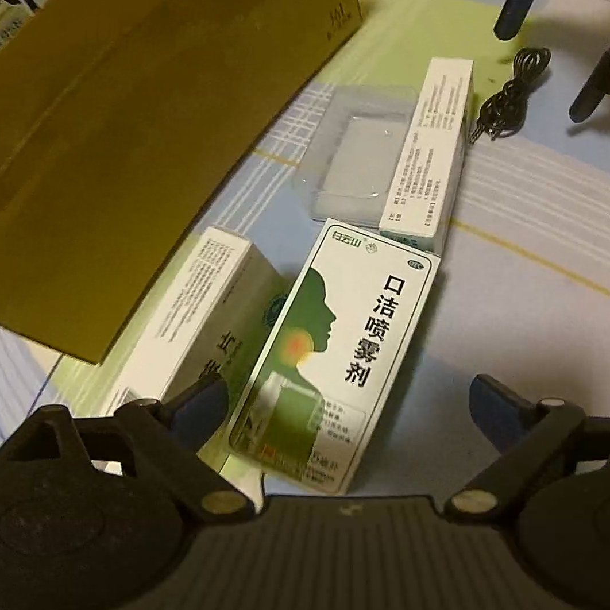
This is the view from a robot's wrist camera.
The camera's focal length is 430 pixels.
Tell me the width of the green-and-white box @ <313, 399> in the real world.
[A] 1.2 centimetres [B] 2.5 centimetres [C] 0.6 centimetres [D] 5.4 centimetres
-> D
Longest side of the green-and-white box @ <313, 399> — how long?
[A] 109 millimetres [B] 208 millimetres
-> A
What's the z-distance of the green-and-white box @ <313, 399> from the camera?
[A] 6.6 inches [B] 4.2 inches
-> A
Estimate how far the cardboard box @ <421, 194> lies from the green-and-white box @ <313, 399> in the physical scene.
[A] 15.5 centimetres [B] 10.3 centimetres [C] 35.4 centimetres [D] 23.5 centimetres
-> B
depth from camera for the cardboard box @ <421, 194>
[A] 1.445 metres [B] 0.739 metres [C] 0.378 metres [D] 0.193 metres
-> D
